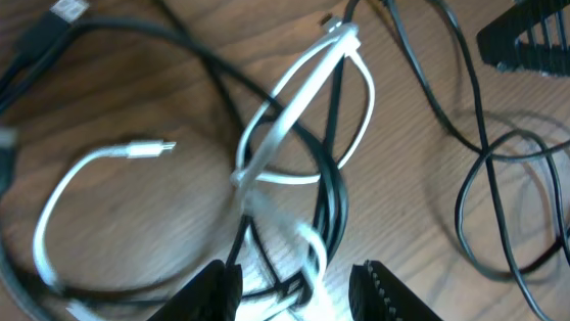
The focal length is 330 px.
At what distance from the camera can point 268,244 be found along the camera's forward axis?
0.685 feet

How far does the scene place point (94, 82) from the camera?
0.598 feet

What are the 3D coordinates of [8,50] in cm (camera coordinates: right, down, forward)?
(-13.9, -5.5, 17.2)

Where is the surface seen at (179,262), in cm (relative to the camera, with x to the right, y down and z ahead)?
(-6.1, 5.9, 19.3)

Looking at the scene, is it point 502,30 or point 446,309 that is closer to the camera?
point 502,30

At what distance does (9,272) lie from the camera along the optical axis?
17.0cm

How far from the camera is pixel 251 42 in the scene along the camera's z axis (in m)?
0.208

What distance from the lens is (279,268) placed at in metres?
0.211

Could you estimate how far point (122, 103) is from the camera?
0.186 meters

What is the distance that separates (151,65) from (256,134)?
0.071 meters

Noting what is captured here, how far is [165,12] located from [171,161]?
8.5 cm

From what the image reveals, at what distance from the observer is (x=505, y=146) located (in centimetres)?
26.8

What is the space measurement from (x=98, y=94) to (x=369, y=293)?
0.172m

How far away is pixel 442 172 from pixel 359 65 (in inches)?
4.09

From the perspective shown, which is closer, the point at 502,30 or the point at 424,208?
the point at 502,30

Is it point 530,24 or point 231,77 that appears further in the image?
point 231,77

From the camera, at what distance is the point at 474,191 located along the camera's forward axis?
0.258 m

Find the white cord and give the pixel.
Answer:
(307, 93)
